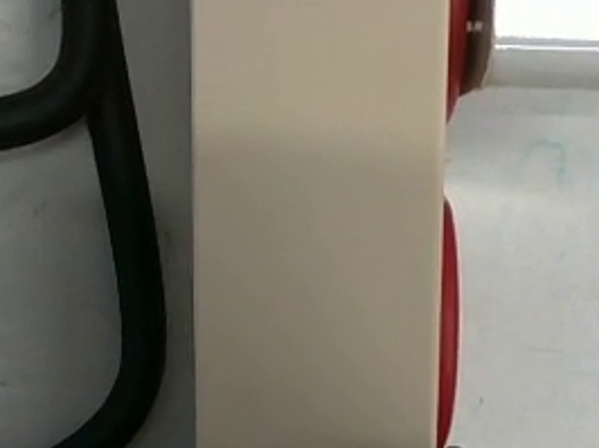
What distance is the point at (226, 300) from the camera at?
9.9 centimeters

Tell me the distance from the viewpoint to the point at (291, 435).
10.0 centimeters

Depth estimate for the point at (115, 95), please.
13.0 centimeters

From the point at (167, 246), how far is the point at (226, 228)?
4.4 centimeters

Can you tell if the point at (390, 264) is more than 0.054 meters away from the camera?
yes

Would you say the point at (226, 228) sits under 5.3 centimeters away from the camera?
no

